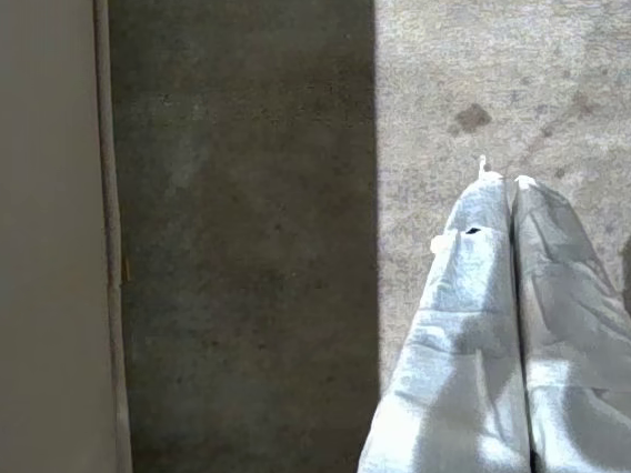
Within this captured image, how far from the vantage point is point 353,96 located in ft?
1.720

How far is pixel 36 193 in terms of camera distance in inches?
11.90

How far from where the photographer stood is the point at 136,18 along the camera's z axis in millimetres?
542

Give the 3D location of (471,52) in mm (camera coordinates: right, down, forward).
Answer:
(113, -132, 506)

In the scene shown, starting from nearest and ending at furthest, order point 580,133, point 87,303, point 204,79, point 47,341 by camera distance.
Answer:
point 47,341
point 87,303
point 580,133
point 204,79

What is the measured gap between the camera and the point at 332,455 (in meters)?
0.562

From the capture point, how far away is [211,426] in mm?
575

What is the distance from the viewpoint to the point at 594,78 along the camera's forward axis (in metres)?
0.492

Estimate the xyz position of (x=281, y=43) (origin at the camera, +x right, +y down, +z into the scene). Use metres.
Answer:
(-0.022, -0.138, 0.528)

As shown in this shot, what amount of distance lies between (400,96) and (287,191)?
10.9cm

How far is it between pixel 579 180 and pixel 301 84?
21.4 centimetres

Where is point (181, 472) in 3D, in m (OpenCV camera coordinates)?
(-0.101, 0.184, 0.584)

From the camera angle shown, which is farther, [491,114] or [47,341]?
[491,114]

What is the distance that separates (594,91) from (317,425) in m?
0.327

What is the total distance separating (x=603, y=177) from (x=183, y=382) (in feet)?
1.157

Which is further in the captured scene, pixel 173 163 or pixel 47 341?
pixel 173 163

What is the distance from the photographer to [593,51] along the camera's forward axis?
0.490 m

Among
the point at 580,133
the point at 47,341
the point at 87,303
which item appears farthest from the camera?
the point at 580,133

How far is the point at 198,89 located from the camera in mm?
542

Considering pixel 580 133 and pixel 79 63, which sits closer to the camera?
pixel 79 63

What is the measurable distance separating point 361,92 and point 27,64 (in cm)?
27.2

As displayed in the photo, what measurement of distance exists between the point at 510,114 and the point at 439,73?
59mm

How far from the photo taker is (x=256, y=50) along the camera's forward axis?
1.744 ft
